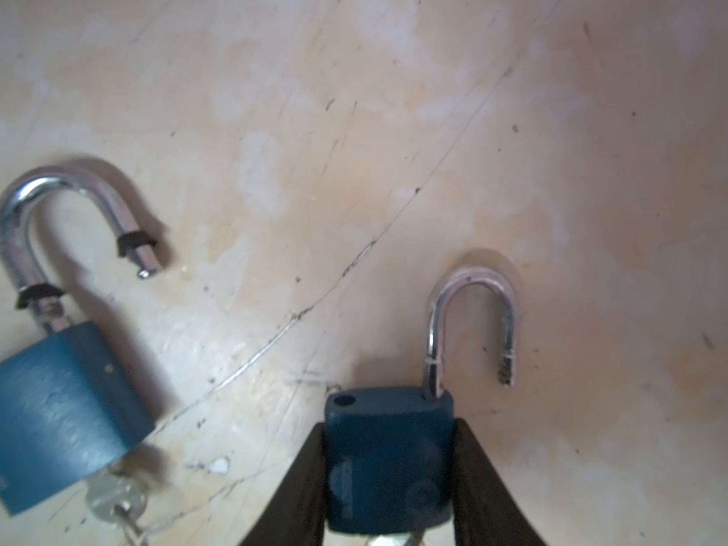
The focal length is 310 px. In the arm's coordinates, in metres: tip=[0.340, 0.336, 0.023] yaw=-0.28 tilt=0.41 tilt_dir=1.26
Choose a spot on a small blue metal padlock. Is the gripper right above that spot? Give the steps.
Small blue metal padlock: pixel (385, 474)
Going straight down, the gripper lands at: (380, 443)
Gap right in the image ≈ 0.001 m
Gap up in the image ≈ -0.001 m
Image right, in the arm's axes = (cos(yaw), sin(yaw)) = (cos(-0.28), sin(-0.28)) = (0.961, -0.276)
Image up, in the arm's axes = (-sin(yaw), cos(yaw)) = (0.276, 0.961)
Move = gap right * image right + gap up * image up = 0.001 * (0.961, -0.276) + (-0.001) * (0.276, 0.961) = (0.001, -0.001) m
Target = tip + move = (0.340, 0.336) + (0.001, -0.001) = (0.341, 0.335) m
Length of the move = sqrt(0.001^2 + (-0.001)^2) = 0.001 m
Lined up (within 0.02 m)? 0.001 < 0.02, so yes
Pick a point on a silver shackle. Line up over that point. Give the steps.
Silver shackle: pixel (472, 276)
Going straight down, the gripper lands at: (380, 443)
Gap right in the image ≈ 0.028 m
Gap up in the image ≈ 0.048 m
Image right, in the arm's axes = (cos(yaw), sin(yaw)) = (cos(-0.28), sin(-0.28)) = (0.961, -0.276)
Image up, in the arm's axes = (-sin(yaw), cos(yaw)) = (0.276, 0.961)
Move = gap right * image right + gap up * image up = 0.028 * (0.961, -0.276) + 0.048 * (0.276, 0.961) = (0.040, 0.038) m
Target = tip + move = (0.340, 0.336) + (0.040, 0.038) = (0.380, 0.374) m
Length of the move = sqrt(0.040^2 + 0.038^2) = 0.055 m
Lined up before the move (within 0.02 m)? 0.055 >= 0.02, so no
